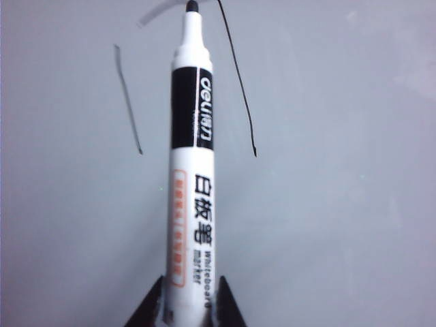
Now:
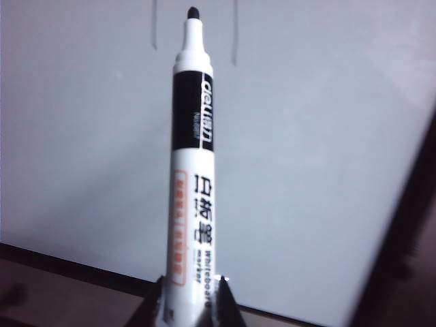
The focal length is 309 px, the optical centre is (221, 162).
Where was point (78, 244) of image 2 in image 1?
out of view
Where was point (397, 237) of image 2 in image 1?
out of view
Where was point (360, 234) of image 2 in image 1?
out of view
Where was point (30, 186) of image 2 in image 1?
out of view
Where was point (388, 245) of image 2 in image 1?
out of view
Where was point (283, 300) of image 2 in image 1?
out of view
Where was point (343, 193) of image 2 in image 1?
out of view
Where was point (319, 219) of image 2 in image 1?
out of view
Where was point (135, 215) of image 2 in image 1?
out of view
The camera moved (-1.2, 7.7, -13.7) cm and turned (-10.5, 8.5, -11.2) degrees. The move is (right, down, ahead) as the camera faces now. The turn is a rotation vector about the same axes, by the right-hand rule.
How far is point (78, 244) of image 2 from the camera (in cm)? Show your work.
Same point in image 1: out of view, so can't triangulate
Depth by eye ≈ 65.6 cm
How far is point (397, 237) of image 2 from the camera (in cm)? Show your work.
Same point in image 1: out of view, so can't triangulate
Depth by eye ≈ 43.5 cm
